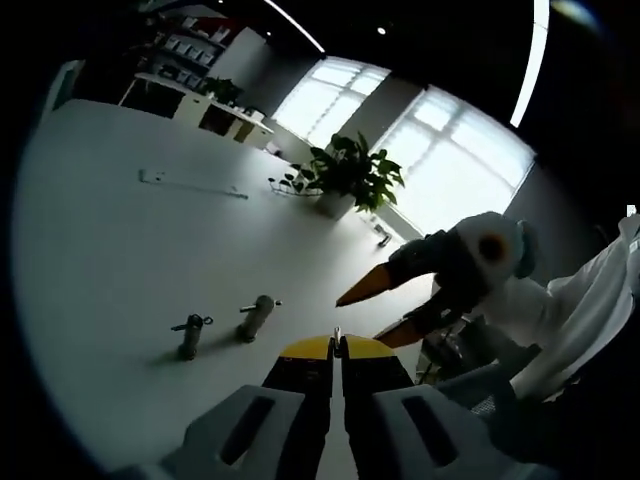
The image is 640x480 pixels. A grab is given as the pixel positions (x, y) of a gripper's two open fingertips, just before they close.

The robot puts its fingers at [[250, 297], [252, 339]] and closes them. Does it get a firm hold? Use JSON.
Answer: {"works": true}

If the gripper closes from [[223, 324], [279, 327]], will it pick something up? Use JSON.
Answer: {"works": false, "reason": "blocked"}

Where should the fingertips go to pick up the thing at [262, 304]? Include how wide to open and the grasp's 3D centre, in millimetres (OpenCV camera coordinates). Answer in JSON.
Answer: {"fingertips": [[218, 315], [275, 316]], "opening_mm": 70, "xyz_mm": [-90, 77, 204]}

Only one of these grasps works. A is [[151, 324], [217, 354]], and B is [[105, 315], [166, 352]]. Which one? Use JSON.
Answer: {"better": "A", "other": "slips"}

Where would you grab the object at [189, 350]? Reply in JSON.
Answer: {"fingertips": [[186, 365], [193, 313]]}

